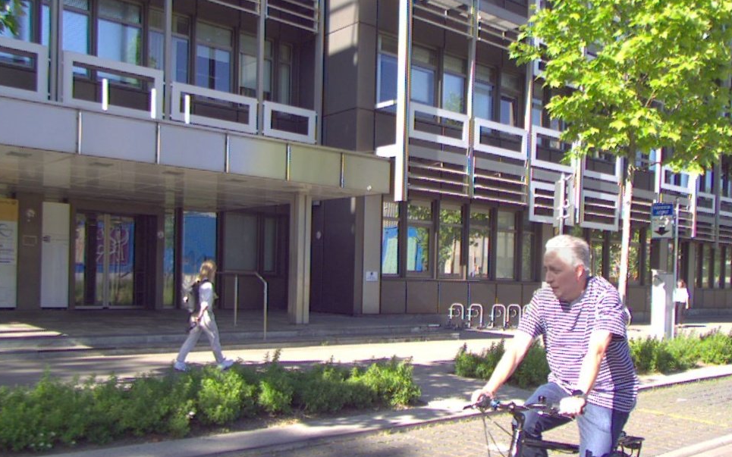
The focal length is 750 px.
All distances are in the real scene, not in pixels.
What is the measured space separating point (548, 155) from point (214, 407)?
1875 cm

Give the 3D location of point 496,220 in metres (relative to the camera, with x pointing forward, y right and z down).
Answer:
(22.42, 3.79, -0.20)

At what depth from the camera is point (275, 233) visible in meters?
21.1

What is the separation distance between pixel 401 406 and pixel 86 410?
3.67 meters

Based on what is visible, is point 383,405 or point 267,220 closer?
point 383,405

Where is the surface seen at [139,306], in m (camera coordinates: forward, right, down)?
(18.23, -5.59, 1.85)

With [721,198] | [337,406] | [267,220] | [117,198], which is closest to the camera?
[337,406]

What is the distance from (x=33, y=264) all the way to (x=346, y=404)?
10.6 meters

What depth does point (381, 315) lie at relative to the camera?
18952 mm

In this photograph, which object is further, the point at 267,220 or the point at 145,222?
the point at 267,220

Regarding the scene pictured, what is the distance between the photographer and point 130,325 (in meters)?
12.8

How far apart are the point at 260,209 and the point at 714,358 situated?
440 inches

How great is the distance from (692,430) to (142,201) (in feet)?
44.6

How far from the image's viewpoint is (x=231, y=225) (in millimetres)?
20226

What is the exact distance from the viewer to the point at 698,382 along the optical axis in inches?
477

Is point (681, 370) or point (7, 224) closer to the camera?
point (681, 370)

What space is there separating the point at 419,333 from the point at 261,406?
8.55 meters

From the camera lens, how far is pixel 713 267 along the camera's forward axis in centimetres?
3763

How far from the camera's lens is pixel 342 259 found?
1897cm

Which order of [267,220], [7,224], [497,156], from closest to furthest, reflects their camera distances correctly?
[7,224] < [267,220] < [497,156]

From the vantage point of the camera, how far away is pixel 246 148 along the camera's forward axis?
504 inches

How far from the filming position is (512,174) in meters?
21.6

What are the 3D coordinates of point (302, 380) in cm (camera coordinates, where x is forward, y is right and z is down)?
(858, -75, 169)
